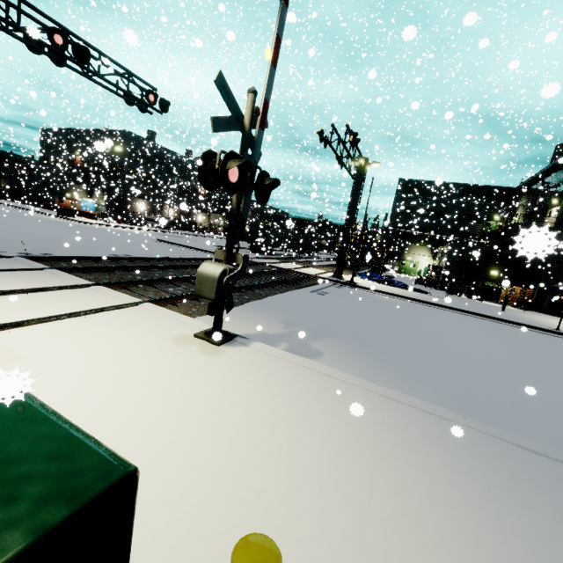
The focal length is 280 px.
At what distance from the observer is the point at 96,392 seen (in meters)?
3.77

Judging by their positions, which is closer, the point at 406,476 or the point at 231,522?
the point at 231,522

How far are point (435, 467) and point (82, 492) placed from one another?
12.5 ft

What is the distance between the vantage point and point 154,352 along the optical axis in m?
5.14

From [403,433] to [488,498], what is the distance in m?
1.10

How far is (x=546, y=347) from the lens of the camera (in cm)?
1279

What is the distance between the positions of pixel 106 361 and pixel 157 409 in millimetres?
1577

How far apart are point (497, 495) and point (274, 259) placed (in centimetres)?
2689

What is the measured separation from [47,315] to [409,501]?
708 cm

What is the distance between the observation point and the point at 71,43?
11680 mm

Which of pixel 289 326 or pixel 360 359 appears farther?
pixel 289 326

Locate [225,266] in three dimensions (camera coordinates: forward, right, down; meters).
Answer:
(5.62, -1.11, -0.29)

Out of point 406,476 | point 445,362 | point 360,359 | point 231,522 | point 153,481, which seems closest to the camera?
point 231,522

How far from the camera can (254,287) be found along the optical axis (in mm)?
13195

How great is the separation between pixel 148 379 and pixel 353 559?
3371mm

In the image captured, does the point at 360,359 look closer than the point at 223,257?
No

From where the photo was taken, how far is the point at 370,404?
472 centimetres

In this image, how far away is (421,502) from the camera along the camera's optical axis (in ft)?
9.75

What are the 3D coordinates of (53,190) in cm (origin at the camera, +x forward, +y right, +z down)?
(4609, -3738, -1491)

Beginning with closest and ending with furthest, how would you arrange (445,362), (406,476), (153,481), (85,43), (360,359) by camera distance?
1. (153,481)
2. (406,476)
3. (360,359)
4. (445,362)
5. (85,43)

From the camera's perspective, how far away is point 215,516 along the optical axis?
2.45 meters

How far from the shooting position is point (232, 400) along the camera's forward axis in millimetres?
4121

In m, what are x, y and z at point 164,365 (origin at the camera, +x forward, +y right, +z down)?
(4.76, -1.99, 1.42)
